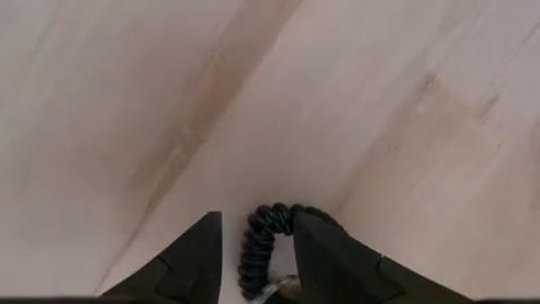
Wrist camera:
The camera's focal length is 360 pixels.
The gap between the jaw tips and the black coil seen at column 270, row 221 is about 0.4cm.
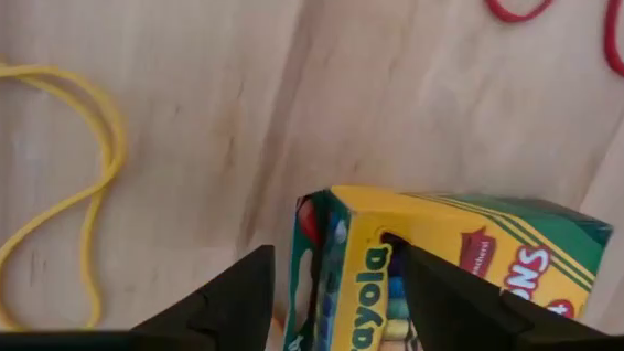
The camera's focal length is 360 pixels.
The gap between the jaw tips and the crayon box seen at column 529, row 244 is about 6.1cm.
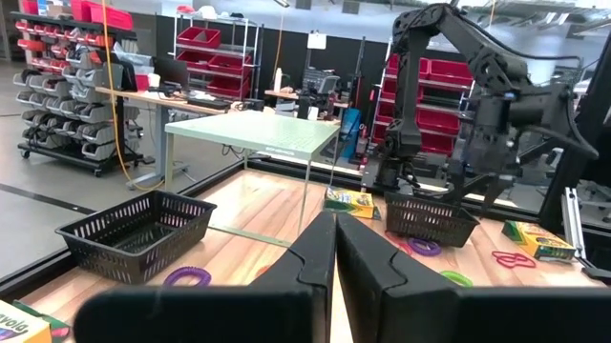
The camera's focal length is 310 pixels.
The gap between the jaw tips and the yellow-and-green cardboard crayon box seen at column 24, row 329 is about 29.4cm.
